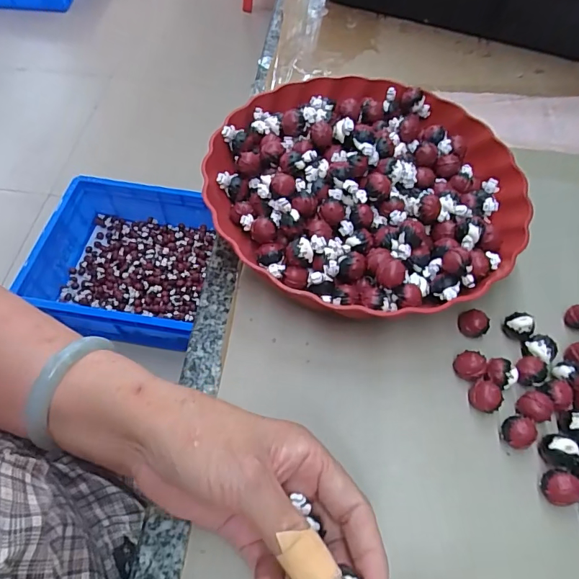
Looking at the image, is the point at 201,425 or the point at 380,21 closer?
the point at 201,425

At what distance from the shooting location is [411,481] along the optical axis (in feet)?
0.87

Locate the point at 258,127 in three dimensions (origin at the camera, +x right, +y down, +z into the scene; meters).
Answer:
(-0.026, -0.136, 0.367)

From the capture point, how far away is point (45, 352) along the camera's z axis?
24.5 cm

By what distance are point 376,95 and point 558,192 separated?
20.8 centimetres

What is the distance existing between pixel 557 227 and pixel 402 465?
33.3 centimetres

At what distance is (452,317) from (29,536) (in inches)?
11.19

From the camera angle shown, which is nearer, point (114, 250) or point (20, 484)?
point (20, 484)

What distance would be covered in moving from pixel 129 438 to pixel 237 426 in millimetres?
55

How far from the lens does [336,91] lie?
1.356 feet

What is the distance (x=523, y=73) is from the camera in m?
0.52

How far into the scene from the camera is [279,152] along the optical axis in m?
0.34

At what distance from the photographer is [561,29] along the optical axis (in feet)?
1.70

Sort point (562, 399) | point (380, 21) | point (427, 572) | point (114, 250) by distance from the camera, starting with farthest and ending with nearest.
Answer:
point (114, 250) → point (380, 21) → point (562, 399) → point (427, 572)

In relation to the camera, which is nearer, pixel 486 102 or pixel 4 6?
pixel 486 102

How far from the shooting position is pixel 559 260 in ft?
1.55

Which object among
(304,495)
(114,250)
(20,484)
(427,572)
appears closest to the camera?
(20,484)

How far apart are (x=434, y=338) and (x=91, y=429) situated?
9.10 inches

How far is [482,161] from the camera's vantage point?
0.38 meters

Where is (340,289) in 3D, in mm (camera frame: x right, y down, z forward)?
(36, 0, 310)

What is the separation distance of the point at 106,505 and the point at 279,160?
0.917ft

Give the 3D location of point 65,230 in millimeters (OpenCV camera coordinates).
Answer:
(-615, -163, 1202)

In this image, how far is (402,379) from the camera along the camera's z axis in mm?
300
